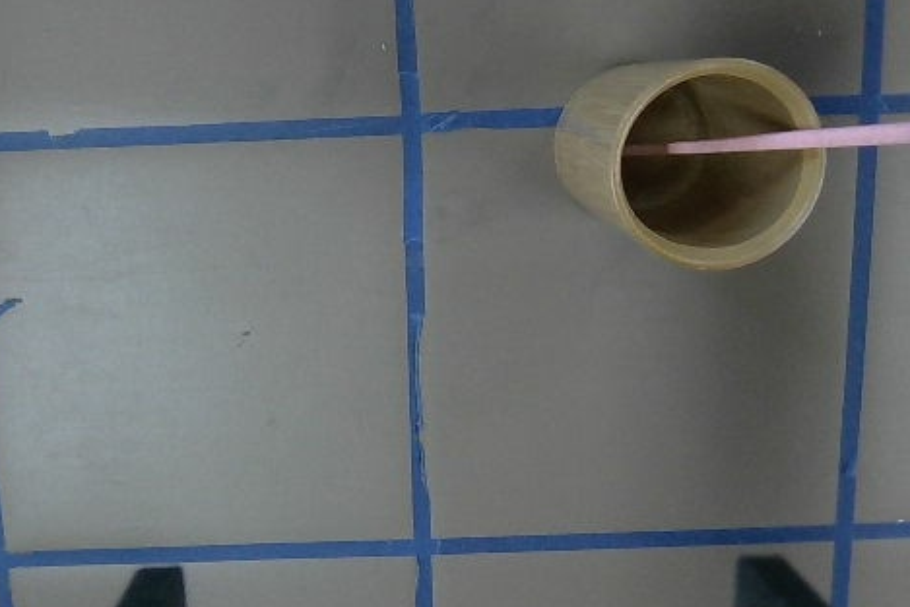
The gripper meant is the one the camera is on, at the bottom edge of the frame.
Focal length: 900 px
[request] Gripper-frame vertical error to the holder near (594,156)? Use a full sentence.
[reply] The TCP, moving up or down in the end effector's frame to center on the holder near (594,156), needs to go 3.1 in up.
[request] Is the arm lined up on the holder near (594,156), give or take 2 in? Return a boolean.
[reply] false
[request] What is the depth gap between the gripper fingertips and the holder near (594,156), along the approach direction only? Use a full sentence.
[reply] Only counting the approach direction, the holder near (594,156) is forward of the fingertip plane by 8.8 in.
